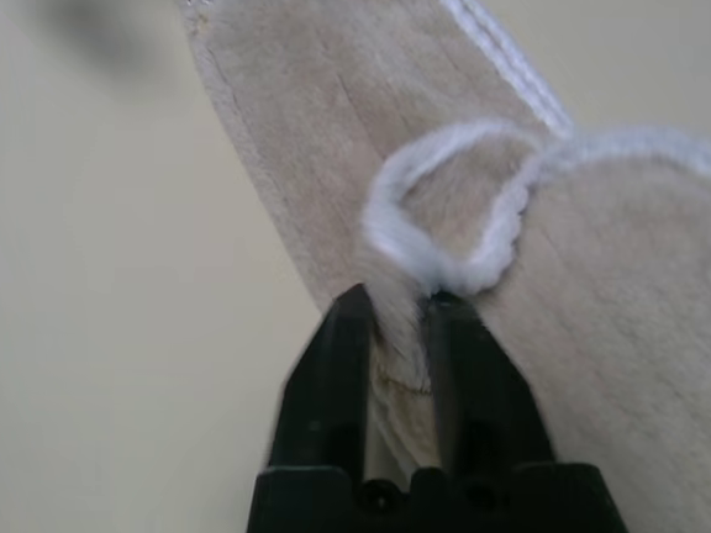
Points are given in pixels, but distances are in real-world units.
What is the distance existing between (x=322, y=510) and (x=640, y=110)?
0.209 m

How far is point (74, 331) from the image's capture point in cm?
14.4

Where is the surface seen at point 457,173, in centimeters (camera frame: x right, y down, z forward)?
(3.0, -2.7, 14.3)

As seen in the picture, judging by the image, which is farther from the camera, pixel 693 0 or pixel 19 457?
pixel 693 0

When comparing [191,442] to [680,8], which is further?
[680,8]

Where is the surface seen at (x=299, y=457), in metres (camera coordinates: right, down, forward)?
(-0.008, 0.029, 0.073)

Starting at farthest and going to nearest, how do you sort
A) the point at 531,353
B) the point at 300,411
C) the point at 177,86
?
the point at 177,86 → the point at 531,353 → the point at 300,411

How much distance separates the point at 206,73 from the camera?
0.183 metres

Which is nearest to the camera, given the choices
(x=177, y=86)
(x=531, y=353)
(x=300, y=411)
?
(x=300, y=411)

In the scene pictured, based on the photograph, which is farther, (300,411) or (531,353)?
(531,353)

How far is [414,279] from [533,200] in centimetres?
5.0

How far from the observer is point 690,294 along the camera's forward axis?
13.2cm

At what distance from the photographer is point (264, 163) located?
0.166 meters

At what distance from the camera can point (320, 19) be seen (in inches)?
7.16

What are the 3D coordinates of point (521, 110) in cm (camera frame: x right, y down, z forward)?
(5.9, -5.6, 17.3)

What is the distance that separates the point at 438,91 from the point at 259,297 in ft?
0.307

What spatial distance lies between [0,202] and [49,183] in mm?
16

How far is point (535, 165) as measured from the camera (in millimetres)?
146

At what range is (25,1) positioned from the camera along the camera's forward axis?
0.192 meters

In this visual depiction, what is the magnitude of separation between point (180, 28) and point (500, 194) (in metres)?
0.146

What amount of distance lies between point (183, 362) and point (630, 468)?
121mm

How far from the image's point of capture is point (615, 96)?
0.671 feet

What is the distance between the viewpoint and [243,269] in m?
0.158
